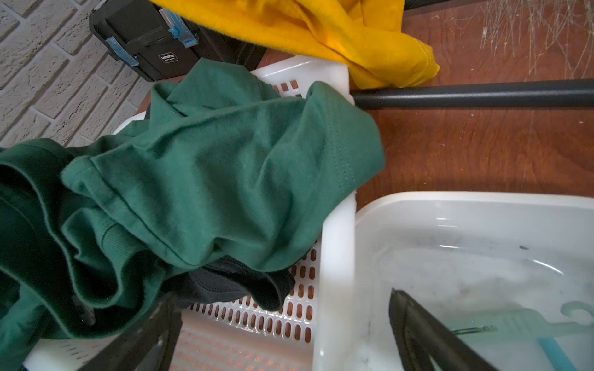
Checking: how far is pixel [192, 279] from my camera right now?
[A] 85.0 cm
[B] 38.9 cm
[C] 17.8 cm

C

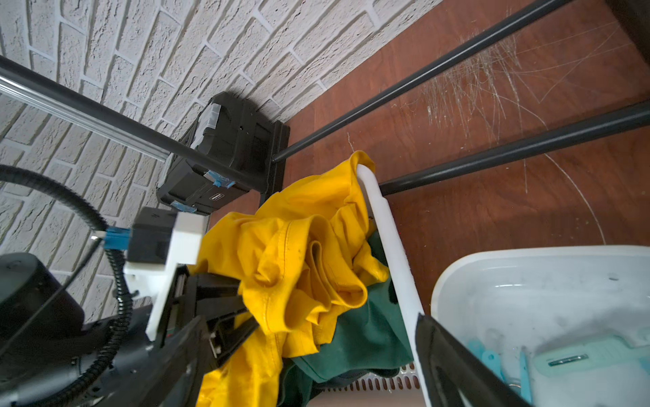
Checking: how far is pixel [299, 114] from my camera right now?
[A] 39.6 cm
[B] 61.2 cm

B

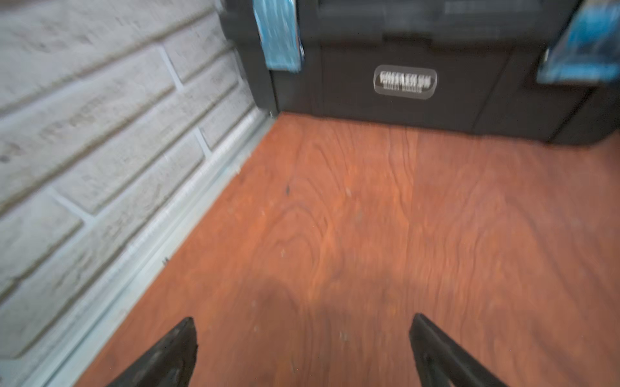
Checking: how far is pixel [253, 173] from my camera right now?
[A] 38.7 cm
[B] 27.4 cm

B

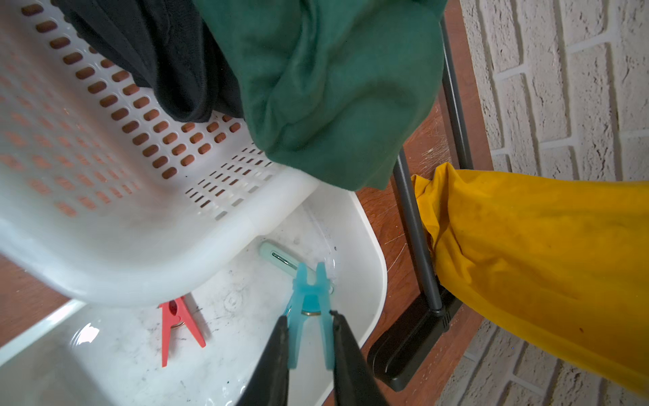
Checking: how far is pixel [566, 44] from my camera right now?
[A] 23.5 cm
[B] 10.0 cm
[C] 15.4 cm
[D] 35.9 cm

D

